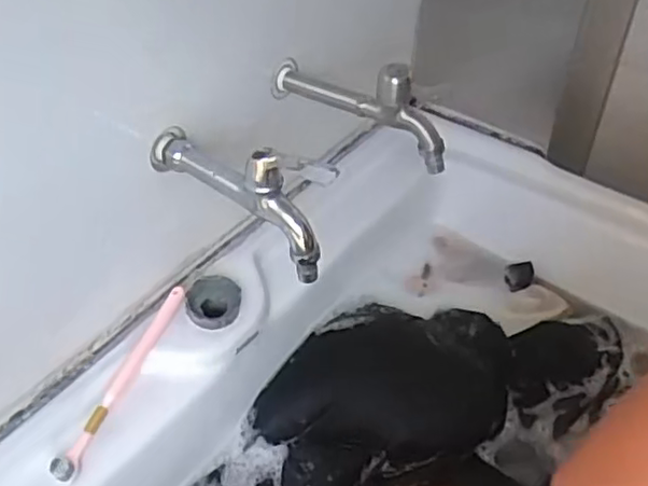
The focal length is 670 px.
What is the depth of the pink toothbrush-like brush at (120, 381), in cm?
57.7
